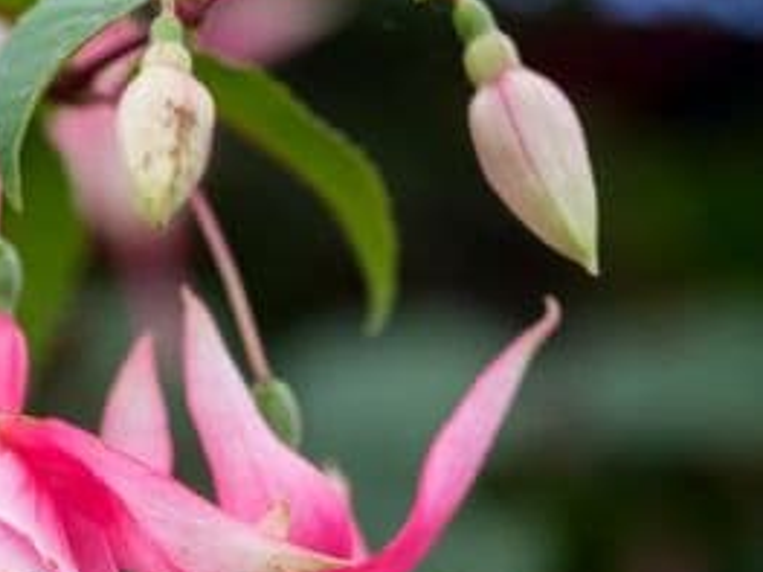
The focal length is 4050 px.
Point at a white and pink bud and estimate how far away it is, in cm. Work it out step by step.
Location: (529, 140)
Endpoints: (465, 1), (590, 271)
Size in pixels = √((590 - 465)² + (271 - 1)²) = 298 px
True size ≈ 2.2 cm
Distance = focal length · true size / size in pixels = 4050 · 2.2 / 298 = 29.9 cm
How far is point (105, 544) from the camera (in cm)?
29.9
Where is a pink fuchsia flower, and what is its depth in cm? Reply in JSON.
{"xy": [1, 564], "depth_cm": 28.7}
